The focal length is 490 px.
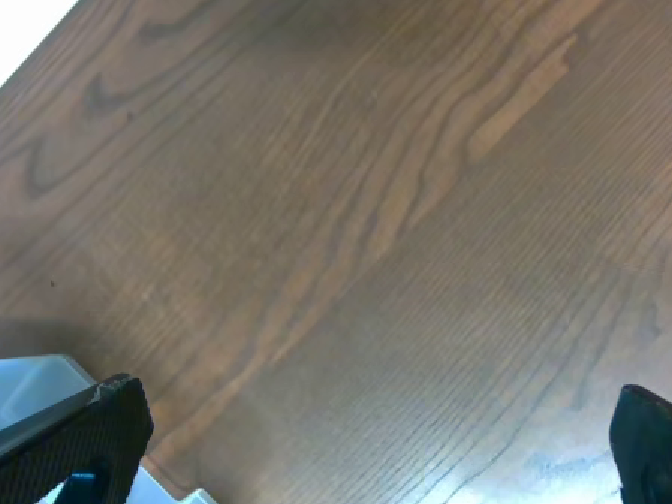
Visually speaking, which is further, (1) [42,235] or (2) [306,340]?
(1) [42,235]

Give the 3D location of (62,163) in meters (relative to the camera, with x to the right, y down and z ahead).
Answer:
(-0.234, -0.076, 0.432)

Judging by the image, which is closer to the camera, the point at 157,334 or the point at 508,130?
the point at 508,130

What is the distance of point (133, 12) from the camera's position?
422 mm

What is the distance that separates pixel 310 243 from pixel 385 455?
0.171m

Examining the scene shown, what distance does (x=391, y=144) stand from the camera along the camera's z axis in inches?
14.63

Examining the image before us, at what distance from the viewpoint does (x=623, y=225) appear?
0.334 metres

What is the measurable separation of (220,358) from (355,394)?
11.2cm

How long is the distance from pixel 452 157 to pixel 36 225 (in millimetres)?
356

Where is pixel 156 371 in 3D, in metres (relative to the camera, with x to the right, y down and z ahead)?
(-0.145, 0.097, 0.408)

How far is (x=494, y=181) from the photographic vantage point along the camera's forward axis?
1.162ft

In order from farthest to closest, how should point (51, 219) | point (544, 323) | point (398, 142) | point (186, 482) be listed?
point (51, 219)
point (186, 482)
point (398, 142)
point (544, 323)

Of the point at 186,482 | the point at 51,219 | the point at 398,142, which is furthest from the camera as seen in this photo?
the point at 51,219

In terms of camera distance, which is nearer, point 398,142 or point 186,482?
point 398,142

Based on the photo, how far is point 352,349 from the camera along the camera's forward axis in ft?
1.226

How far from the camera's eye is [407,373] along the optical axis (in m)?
0.364

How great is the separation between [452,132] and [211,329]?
0.245m

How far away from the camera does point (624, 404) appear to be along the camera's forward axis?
8.6 cm

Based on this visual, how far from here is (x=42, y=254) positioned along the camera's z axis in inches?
17.05

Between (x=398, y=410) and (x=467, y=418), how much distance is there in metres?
0.051

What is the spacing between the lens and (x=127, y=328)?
0.414 metres

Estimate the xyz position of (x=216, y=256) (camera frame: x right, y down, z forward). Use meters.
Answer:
(-0.095, 0.004, 0.399)

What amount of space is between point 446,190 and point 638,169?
0.138 m
